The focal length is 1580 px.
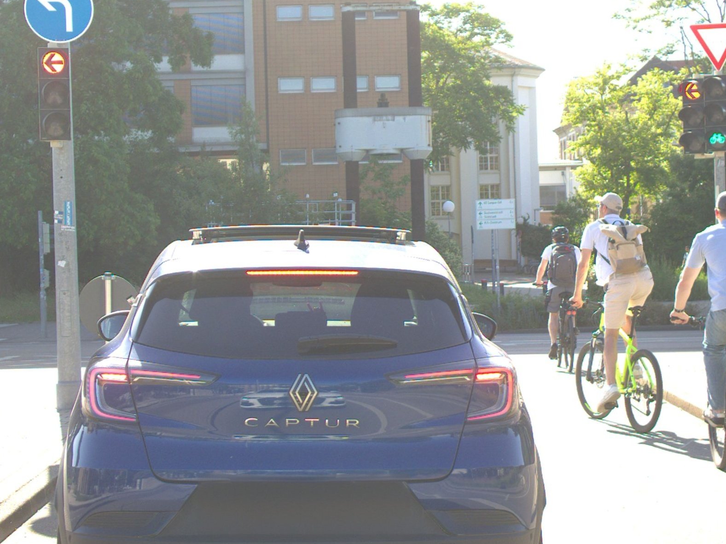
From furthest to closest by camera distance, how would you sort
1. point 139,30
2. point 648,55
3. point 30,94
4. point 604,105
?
point 604,105
point 648,55
point 30,94
point 139,30

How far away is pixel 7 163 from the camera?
51362 mm

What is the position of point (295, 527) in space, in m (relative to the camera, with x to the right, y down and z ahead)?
(-0.23, 0.86, 5.33)

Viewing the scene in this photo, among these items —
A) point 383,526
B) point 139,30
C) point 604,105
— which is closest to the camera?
point 383,526

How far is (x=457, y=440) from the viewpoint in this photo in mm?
5405

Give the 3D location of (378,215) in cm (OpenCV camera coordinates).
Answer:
(62, -229, 6388)

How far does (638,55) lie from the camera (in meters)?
70.4

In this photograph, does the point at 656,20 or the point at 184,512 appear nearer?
the point at 184,512

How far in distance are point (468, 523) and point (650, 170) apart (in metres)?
72.5

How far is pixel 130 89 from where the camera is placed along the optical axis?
54.4 m

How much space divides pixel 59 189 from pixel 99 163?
36.7 feet

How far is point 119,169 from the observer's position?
2075 inches

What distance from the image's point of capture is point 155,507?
5308 mm

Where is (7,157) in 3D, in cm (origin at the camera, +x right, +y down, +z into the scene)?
(-1181, -378, 5233)

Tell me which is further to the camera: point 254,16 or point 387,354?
point 254,16

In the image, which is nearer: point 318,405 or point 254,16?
point 318,405

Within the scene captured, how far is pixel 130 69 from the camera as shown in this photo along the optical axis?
5481 centimetres

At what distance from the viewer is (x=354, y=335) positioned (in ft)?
17.9

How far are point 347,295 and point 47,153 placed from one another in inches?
1907

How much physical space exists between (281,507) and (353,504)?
0.85ft

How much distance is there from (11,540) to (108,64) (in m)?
47.8

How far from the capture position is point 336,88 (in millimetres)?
79599

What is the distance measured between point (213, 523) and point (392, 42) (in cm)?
7525
